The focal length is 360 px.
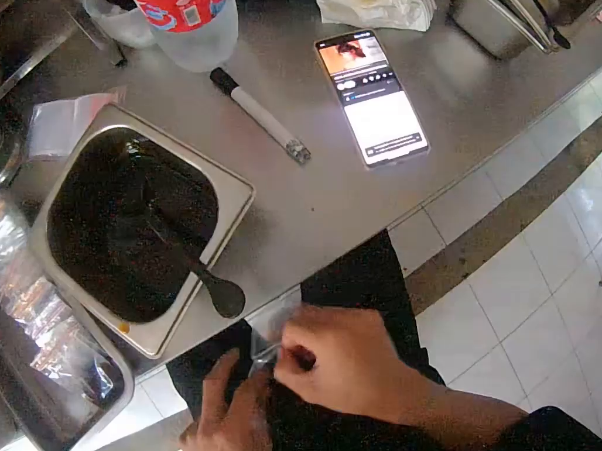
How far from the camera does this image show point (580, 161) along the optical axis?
130.7 cm

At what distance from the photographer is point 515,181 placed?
1230 mm

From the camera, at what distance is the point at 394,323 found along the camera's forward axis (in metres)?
0.534

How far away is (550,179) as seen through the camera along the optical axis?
4.169ft

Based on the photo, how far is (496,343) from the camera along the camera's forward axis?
1174 mm

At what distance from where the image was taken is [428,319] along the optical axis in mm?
1143

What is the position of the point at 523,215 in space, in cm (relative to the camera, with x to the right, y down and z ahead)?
(88.6, -3.5, 124.0)

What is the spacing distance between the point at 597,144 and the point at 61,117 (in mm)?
2052

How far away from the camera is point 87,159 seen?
0.904ft

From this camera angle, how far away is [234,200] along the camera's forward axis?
0.875 ft

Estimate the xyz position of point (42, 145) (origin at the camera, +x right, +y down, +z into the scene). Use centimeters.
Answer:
(-32.9, -10.0, 36.6)

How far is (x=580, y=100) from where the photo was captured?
4.353ft

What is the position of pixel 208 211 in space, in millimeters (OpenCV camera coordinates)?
(-70, -10, 268)

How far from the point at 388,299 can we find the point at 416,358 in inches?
4.11

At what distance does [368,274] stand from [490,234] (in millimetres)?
912
